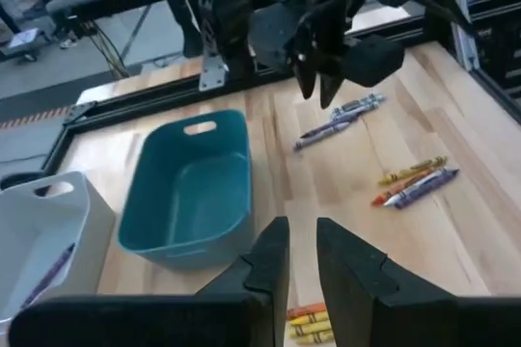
| the teal bin width across | 15.4 cm |
| line length the purple crayon at (433,183) to the teal bin at (187,218) | 31.3 cm |
| closer one (the purple crayon at (433,183), the yellow crayon at (314,317)) | The yellow crayon |
